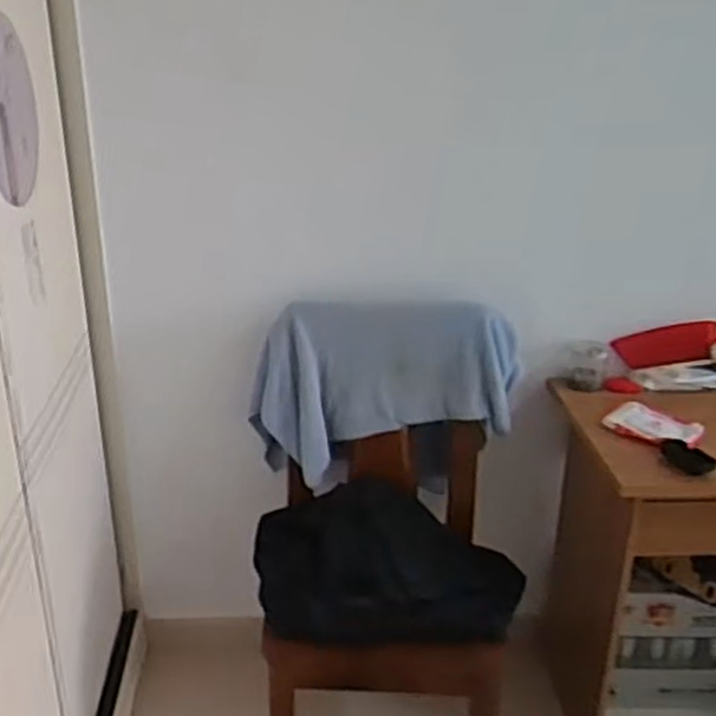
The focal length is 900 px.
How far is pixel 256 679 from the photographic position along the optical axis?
179.9 centimetres

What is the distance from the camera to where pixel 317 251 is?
1.81 metres

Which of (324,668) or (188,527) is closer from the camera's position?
(324,668)

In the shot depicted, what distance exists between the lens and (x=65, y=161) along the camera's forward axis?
171.6 centimetres

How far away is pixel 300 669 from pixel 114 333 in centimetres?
79.8

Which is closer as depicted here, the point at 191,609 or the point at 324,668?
the point at 324,668

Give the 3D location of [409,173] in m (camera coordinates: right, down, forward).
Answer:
(0.097, -0.360, 1.791)

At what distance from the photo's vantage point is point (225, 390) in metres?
1.90

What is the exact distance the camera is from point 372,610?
1701 mm

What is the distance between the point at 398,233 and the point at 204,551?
79.4 centimetres

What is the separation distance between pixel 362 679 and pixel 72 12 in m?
1.34

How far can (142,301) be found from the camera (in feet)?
6.13

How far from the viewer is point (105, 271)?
6.065 ft

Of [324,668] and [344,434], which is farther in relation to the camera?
[344,434]

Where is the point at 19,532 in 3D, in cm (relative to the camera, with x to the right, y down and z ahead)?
(-48.9, 25.2, 124.7)

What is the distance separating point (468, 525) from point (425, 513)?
0.11m

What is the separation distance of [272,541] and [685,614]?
92.9 cm

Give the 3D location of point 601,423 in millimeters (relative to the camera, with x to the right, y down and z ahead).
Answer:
(490, 136, 1851)

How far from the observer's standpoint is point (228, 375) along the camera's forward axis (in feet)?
6.23

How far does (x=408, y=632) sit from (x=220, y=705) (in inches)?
17.98

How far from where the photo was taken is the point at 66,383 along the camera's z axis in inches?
66.15
